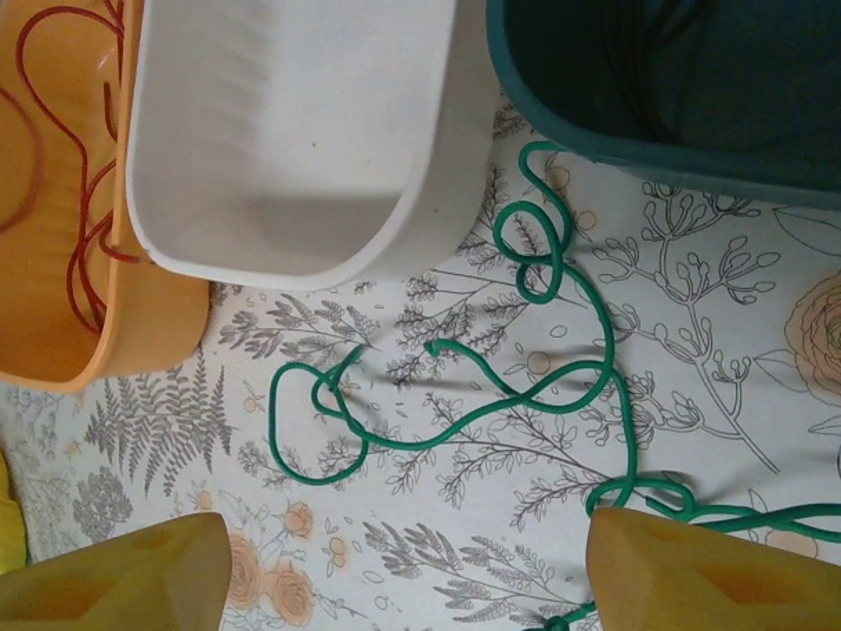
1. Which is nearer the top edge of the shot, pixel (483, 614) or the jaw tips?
The jaw tips
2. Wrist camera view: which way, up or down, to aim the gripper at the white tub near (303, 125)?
Up
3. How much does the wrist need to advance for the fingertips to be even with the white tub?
22.0 centimetres
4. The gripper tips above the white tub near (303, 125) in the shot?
No
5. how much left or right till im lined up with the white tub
4.9 centimetres to the left
